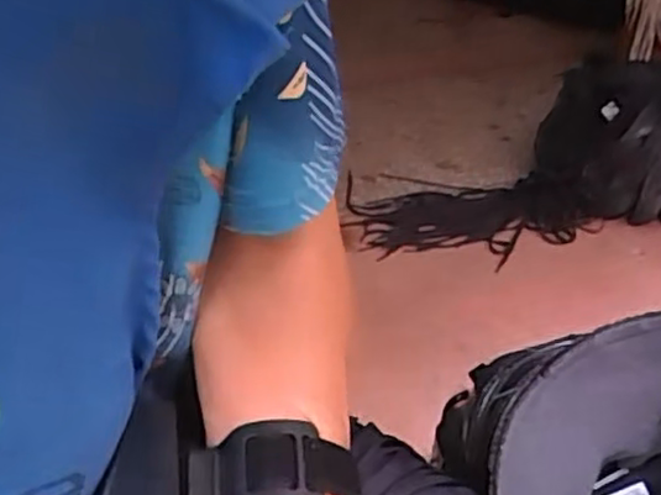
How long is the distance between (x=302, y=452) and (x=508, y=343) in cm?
85.1

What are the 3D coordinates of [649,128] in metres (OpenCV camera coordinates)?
(0.532, -0.198, 1.348)

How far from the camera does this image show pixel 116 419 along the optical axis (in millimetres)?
317

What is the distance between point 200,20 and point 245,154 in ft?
0.284

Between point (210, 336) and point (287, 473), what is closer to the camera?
point (287, 473)

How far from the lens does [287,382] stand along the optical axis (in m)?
0.333

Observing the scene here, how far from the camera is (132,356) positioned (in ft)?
1.086

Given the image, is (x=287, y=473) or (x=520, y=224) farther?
(x=520, y=224)

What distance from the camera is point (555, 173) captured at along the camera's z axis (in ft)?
4.703

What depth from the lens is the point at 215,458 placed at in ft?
1.071

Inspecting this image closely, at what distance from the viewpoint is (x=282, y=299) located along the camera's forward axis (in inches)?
13.68

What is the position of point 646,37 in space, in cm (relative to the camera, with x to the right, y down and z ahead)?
(72.3, -48.1, 184.8)

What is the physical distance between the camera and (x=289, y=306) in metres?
0.346

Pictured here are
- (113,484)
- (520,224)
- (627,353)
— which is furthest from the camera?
(520,224)

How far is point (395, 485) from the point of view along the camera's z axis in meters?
0.369

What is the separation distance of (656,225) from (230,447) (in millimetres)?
1253

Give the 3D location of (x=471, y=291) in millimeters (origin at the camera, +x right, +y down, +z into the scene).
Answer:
(211, 67, 1227)

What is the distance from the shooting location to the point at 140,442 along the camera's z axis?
12.70 inches

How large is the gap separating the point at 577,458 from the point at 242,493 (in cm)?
20.6

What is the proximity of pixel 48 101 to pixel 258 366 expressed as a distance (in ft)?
0.460

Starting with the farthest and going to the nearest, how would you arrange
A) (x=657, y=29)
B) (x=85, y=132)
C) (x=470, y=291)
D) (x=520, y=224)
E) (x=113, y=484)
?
1. (x=657, y=29)
2. (x=520, y=224)
3. (x=470, y=291)
4. (x=113, y=484)
5. (x=85, y=132)

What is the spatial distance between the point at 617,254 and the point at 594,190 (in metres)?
0.122
